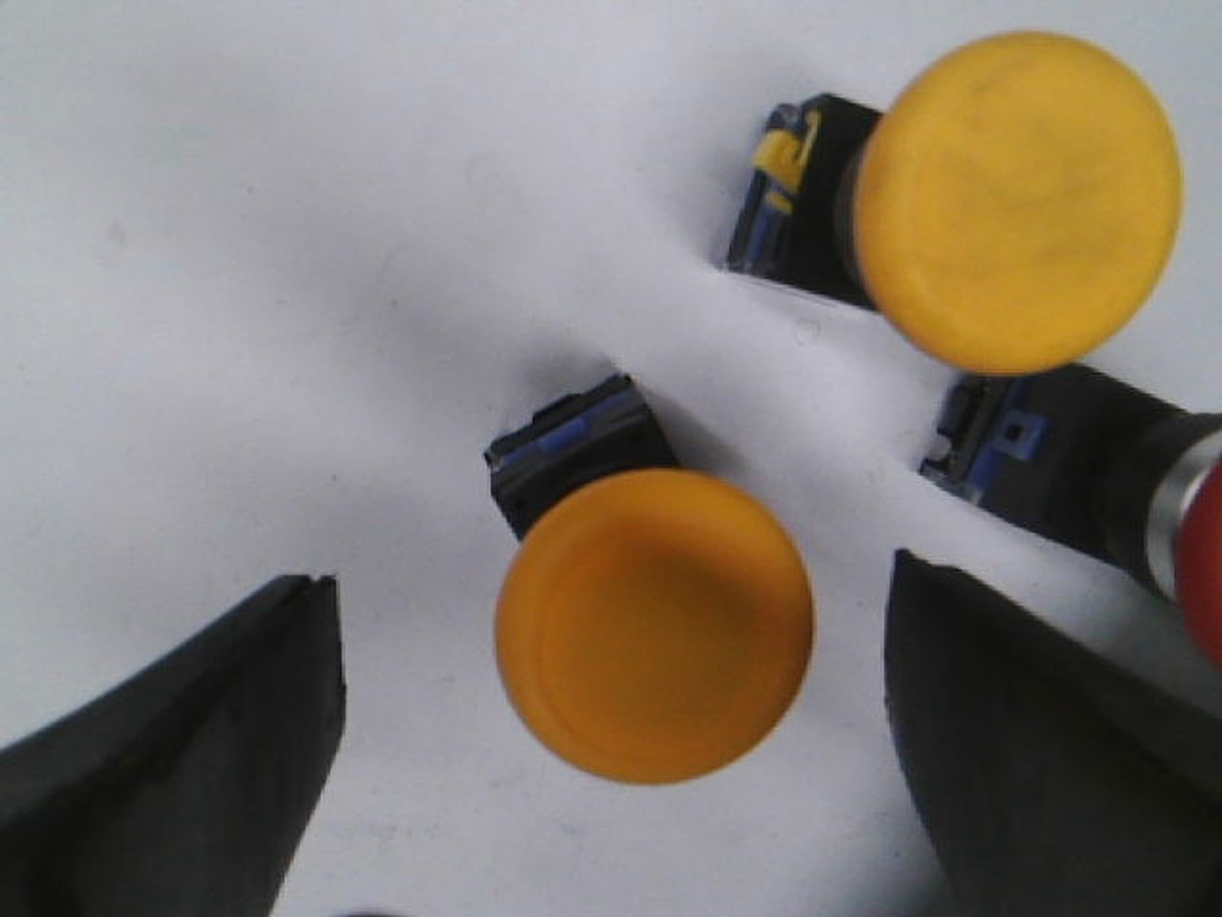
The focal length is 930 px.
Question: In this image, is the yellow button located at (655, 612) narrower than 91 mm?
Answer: Yes

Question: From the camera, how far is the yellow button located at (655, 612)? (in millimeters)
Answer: 109 mm

